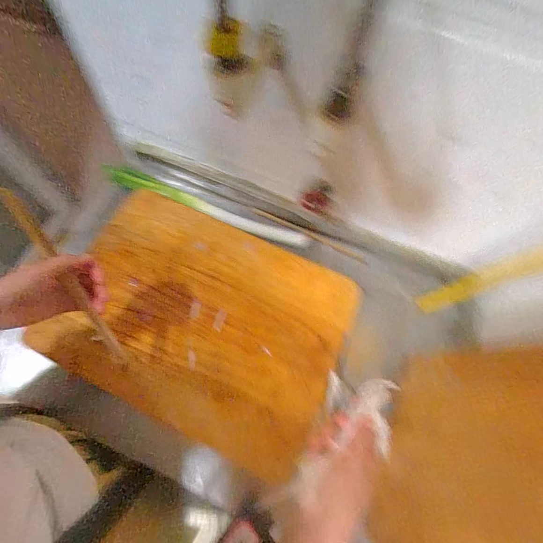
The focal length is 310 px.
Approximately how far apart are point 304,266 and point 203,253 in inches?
6.73

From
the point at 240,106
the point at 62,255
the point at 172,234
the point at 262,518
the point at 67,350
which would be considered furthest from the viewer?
the point at 172,234

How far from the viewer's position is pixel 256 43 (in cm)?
24.4

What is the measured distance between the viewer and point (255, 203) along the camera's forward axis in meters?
0.592

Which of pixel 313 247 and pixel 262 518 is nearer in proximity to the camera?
pixel 262 518

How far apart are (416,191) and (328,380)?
0.312 meters

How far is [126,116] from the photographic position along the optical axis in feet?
1.813

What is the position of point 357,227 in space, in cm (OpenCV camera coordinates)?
(15.0, -7.7, 54.3)

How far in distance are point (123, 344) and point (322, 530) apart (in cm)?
34.4

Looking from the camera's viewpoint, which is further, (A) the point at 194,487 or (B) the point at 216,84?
(A) the point at 194,487

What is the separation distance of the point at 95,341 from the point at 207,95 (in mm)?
380

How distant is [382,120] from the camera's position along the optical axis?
370 mm

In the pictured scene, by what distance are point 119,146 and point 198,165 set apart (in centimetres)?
19.5

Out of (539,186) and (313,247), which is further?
(313,247)

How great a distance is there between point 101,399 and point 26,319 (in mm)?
161

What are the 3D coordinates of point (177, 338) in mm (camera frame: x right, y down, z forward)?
(-140, 100, 463)

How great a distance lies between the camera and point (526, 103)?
356 millimetres

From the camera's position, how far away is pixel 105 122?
1.954 feet

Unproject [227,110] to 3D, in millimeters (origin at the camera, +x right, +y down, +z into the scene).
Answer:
(-60, -222, 429)

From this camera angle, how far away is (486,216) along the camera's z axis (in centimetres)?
45.5

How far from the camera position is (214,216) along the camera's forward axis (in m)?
0.566

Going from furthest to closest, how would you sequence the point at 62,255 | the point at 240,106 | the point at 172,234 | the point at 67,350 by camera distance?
1. the point at 172,234
2. the point at 67,350
3. the point at 240,106
4. the point at 62,255

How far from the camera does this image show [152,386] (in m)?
0.445
